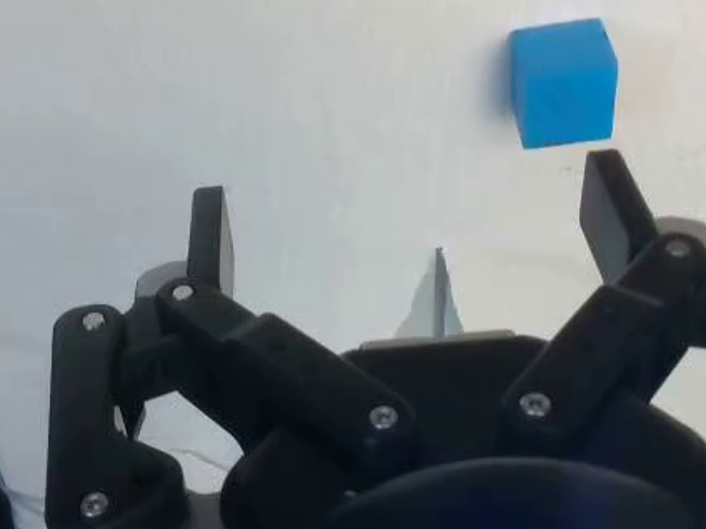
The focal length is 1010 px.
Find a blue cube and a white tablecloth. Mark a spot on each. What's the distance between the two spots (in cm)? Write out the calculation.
Blue cube: at (565, 79), depth: about 54.2 cm
White tablecloth: at (164, 65), depth: about 59.9 cm
Gap across the image: about 22.1 cm
Depth gap = 59.9 - 54.2 = 5.7 cm
Total distance = sqrt(gap across the image^2 + depth gap^2) = sqrt(22.1^2 + 5.7^2) = 22.8 cm
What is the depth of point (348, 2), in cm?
56.8
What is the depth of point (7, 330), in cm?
76.4
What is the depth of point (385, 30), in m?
0.58
